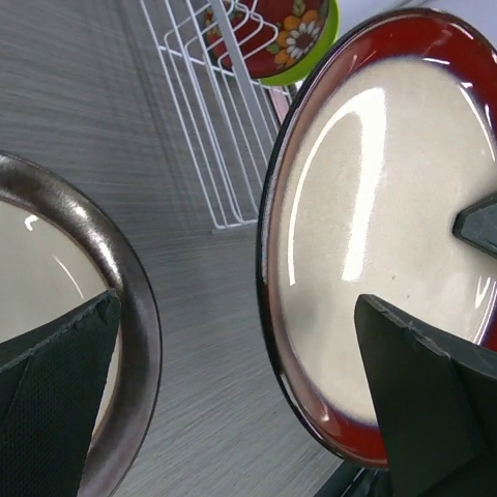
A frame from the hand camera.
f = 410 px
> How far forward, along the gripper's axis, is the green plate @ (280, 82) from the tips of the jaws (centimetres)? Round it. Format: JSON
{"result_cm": 42}
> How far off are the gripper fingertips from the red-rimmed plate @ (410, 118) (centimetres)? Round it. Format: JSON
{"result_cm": 11}
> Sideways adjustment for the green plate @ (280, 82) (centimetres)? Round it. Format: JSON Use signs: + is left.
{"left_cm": -5}
